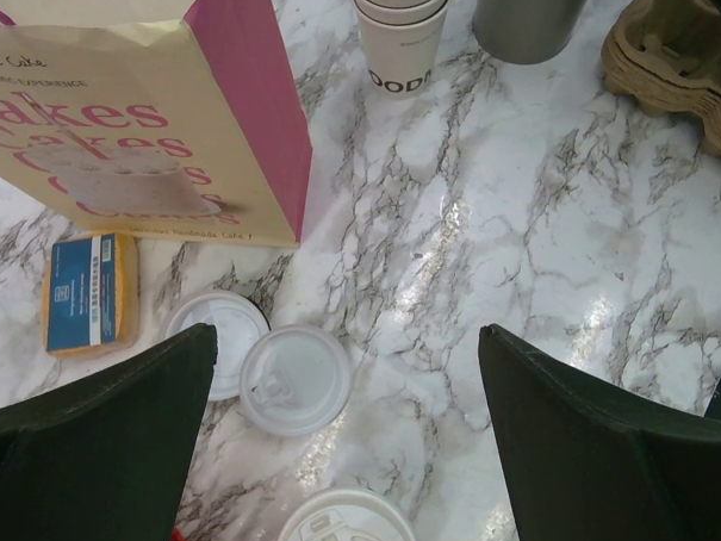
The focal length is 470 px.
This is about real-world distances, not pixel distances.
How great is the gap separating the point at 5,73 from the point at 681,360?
0.51 metres

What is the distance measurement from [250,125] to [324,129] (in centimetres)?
21.2

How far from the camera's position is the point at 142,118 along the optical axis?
0.26 meters

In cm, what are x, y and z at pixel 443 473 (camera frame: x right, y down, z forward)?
(6.9, 16.8, 38.0)

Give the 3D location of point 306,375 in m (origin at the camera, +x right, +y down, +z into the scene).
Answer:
(-0.045, 0.089, 0.394)

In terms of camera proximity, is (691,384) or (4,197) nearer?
(691,384)

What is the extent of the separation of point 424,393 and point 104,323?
0.28m

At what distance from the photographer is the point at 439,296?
424 mm

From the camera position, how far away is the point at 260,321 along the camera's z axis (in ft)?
1.31

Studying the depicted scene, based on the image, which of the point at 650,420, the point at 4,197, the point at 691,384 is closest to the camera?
the point at 650,420

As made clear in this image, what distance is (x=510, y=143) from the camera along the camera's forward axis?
0.46 meters

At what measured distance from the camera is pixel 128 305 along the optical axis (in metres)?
0.41

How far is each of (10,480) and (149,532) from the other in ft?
0.16

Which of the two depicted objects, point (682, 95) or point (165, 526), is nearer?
point (165, 526)

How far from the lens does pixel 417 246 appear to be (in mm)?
439

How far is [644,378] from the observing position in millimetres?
392

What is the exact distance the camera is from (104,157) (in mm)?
306

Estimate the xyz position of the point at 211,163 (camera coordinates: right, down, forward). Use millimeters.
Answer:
(-96, -68, 301)

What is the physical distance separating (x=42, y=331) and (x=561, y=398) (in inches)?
19.21

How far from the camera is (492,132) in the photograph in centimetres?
46.8

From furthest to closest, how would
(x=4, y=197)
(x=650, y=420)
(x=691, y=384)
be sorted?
(x=4, y=197)
(x=691, y=384)
(x=650, y=420)

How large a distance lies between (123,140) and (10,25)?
0.290ft

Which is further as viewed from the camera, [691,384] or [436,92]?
[436,92]
